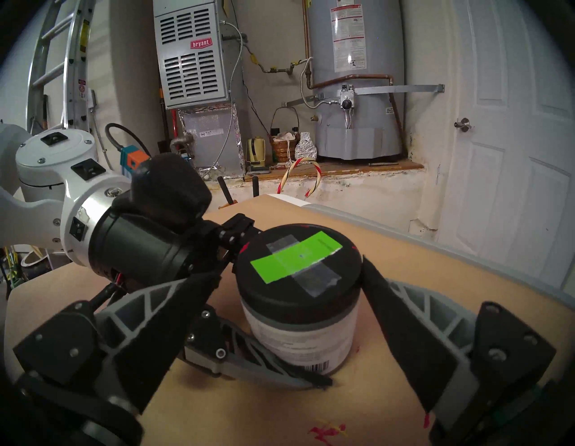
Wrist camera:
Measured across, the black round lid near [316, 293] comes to 6.5 cm.
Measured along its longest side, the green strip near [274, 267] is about 4.8 cm.
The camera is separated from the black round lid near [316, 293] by 10.1 cm.
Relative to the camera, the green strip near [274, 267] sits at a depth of 11.7 cm.
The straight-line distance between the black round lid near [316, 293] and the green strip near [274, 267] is 2.8 cm.
